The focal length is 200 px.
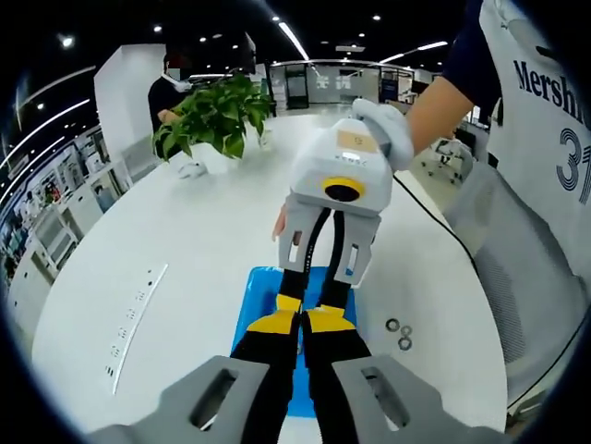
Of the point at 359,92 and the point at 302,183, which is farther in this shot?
the point at 359,92

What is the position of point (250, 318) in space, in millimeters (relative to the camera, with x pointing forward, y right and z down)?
(202, -55, 109)

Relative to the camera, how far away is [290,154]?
703 mm

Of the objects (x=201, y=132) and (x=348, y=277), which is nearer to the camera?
(x=348, y=277)

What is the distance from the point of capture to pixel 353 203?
0.451 feet

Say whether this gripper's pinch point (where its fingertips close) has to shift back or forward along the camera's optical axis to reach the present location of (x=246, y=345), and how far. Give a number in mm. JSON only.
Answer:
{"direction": "back", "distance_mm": 48}

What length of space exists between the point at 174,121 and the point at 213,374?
0.615 metres

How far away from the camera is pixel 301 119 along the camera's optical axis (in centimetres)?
136.2

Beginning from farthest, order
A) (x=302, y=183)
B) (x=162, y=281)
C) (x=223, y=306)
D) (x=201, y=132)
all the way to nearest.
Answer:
1. (x=201, y=132)
2. (x=162, y=281)
3. (x=223, y=306)
4. (x=302, y=183)

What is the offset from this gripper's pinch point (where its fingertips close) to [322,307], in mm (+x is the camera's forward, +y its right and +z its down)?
(34, 16, 10)

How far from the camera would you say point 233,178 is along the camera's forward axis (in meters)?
0.584

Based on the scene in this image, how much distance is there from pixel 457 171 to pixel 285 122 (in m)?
2.654

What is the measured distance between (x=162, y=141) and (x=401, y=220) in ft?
2.163

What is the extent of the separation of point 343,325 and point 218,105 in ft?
1.829

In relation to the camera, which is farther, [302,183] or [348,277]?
[348,277]

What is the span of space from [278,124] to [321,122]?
31.0 cm

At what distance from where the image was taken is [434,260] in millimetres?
276

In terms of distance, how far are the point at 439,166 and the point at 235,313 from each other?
326.3 cm

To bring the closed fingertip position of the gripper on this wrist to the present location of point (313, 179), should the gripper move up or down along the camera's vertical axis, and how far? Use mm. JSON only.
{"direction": "up", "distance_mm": 87}

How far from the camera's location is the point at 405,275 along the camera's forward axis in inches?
10.39

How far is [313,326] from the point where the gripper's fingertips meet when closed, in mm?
27

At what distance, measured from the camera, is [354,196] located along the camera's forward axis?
124 mm

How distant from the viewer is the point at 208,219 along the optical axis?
41.8cm

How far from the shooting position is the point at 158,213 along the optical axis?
18.37 inches

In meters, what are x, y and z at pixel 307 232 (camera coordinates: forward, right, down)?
(0.167, 0.008, 0.007)

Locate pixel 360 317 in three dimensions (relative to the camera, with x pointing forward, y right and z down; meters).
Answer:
(0.223, 0.080, 0.121)

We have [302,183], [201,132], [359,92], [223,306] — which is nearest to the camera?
[302,183]
